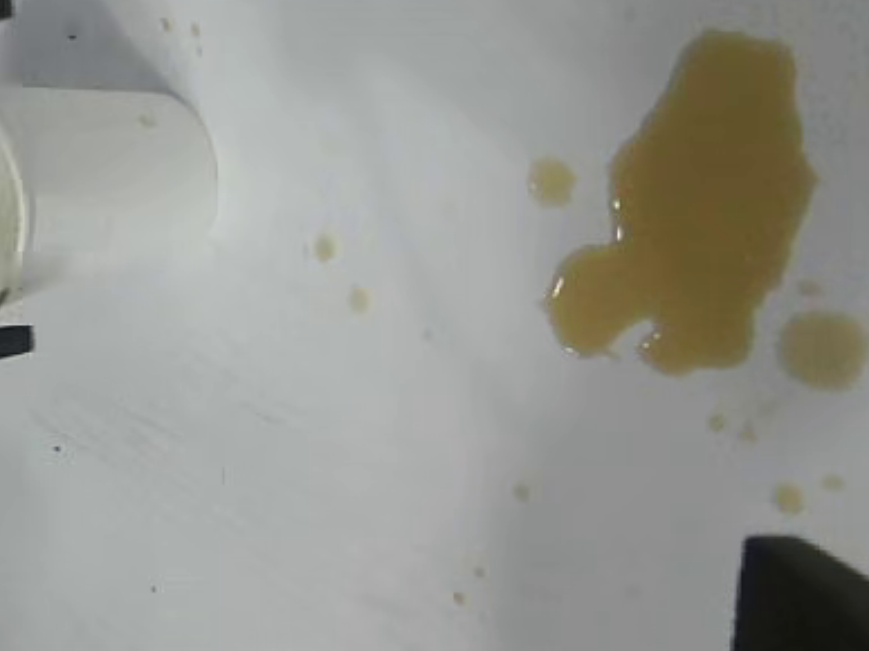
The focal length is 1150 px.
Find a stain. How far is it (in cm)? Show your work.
Location: (710, 180)
Opposite edges: (612, 167), (791, 251)
Span in pixels = √((791 − 612)² + (251 − 167)²) = 198 px
True span ≈ 4.3 cm
Distance = focal length × true span / span in pixels = 1150 × 4.3 / 198 = 25.0 cm
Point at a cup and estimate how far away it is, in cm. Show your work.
Location: (7, 189)
Opposite edges: (39, 286), (50, 91)
Span in pixels = √((50 − 39)² + (286 − 91)²) = 195 px
True span ≈ 5.3 cm
Distance = focal length × true span / span in pixels = 1150 × 5.3 / 195 = 31.3 cm
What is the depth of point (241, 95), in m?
0.339
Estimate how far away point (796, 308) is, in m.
0.244
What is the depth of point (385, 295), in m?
0.317
